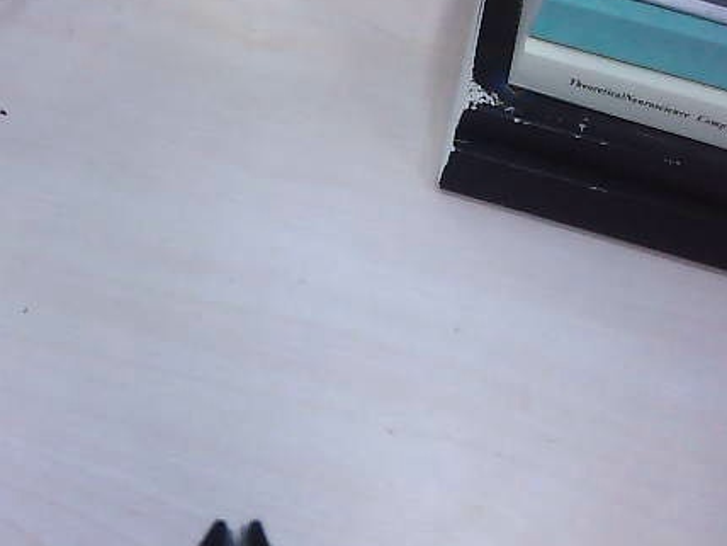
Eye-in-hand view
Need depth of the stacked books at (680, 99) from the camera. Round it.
About 15 inches
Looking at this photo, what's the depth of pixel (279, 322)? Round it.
About 13 inches
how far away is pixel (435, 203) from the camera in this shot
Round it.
About 16 inches
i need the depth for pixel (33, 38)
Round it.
About 16 inches
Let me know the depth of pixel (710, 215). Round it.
About 16 inches
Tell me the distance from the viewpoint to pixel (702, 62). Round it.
About 15 inches
